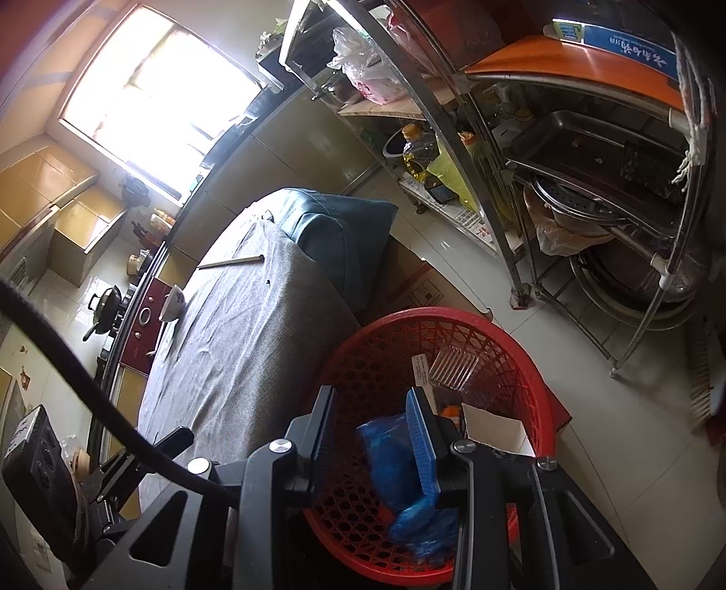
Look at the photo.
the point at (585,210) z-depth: 26.4 cm
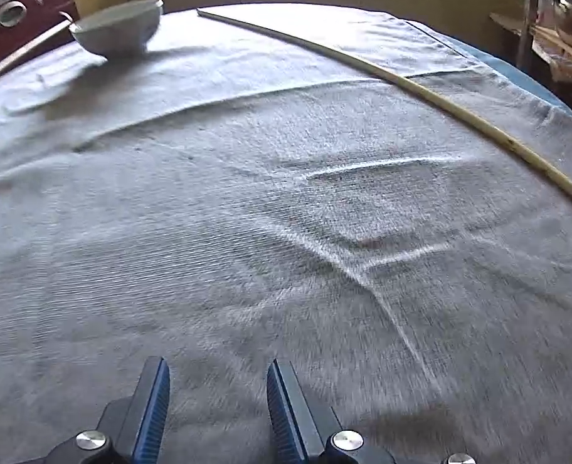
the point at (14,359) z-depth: 13.7 cm
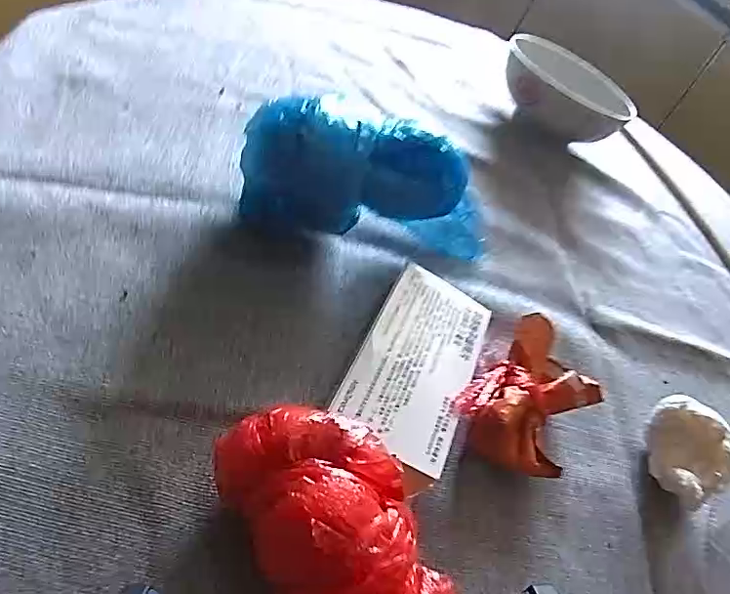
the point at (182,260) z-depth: 25.2 cm
